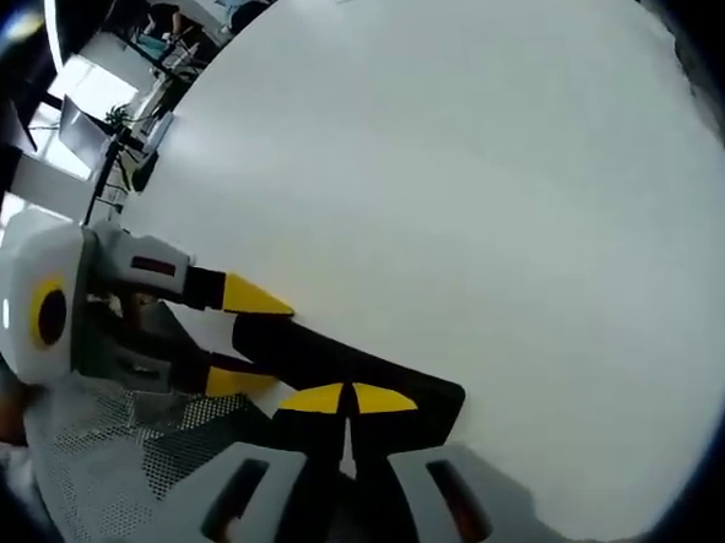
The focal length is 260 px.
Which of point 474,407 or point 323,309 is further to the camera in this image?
point 323,309

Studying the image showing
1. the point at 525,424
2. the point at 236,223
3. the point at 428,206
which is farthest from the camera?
the point at 236,223

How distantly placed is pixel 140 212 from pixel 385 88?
45.7 centimetres

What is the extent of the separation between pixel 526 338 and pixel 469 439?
0.167 ft

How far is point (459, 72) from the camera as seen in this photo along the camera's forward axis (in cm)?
15.1

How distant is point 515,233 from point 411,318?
0.063 metres

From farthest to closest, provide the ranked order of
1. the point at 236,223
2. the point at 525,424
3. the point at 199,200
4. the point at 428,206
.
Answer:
the point at 199,200
the point at 236,223
the point at 428,206
the point at 525,424

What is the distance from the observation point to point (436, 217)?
0.123 m

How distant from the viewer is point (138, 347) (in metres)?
0.086

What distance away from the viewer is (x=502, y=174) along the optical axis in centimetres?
11.5

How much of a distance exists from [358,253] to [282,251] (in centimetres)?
5.2

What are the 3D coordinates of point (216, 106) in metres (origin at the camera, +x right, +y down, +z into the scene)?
(-0.236, -0.274, 0.312)

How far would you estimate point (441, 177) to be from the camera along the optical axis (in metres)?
0.128

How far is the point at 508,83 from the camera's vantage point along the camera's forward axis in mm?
133

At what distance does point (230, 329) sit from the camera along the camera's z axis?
16.3 centimetres

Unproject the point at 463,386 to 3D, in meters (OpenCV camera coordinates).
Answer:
(0.044, 0.050, 0.098)

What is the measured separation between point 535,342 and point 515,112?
142mm

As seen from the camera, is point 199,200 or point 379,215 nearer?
point 379,215

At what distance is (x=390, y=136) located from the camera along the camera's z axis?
0.150m

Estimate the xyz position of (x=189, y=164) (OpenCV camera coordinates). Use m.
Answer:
(-0.236, -0.147, 0.277)

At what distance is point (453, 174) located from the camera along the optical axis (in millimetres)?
125

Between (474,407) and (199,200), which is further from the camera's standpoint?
(199,200)
